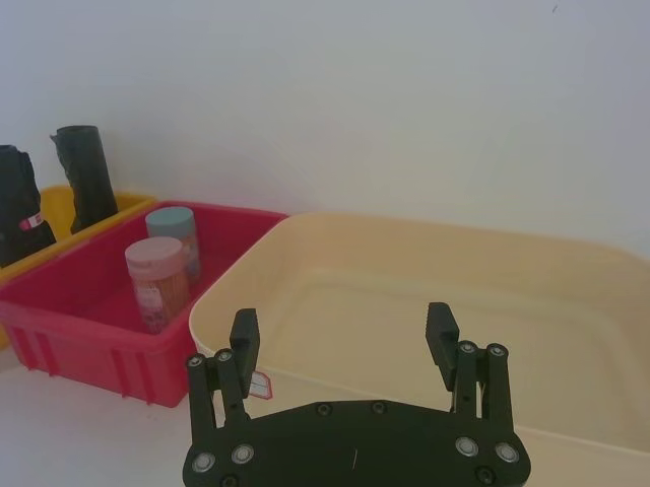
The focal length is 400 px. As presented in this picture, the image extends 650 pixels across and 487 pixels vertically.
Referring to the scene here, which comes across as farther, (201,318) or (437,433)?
(201,318)

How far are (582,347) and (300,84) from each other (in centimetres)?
35.9

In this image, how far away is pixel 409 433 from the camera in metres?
0.107

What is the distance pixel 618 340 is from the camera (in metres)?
0.347

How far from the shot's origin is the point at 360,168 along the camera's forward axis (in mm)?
421

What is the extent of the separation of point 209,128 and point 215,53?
8.1 cm

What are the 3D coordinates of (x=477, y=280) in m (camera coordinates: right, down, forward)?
(0.156, 0.038, 0.412)

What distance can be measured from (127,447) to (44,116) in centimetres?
46.7

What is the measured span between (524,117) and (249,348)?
31.9 centimetres

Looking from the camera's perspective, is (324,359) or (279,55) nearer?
(324,359)

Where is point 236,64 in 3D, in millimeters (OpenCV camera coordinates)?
(-95, -189, 418)

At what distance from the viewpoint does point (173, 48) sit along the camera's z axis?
17.02 inches

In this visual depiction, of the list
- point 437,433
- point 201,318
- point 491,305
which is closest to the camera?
point 437,433

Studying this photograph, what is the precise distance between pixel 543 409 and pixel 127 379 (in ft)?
1.012

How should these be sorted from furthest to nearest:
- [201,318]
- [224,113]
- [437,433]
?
[224,113] > [201,318] > [437,433]

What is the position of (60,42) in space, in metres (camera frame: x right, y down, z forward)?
(-0.318, -0.241, 0.472)

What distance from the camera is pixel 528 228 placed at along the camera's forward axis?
392mm

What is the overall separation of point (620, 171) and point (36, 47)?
0.653 m

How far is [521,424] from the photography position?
27.8 centimetres

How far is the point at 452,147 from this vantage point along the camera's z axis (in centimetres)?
38.1

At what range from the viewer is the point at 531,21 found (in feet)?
1.035

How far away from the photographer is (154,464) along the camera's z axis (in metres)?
0.263

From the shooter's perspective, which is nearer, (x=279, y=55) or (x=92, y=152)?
(x=279, y=55)
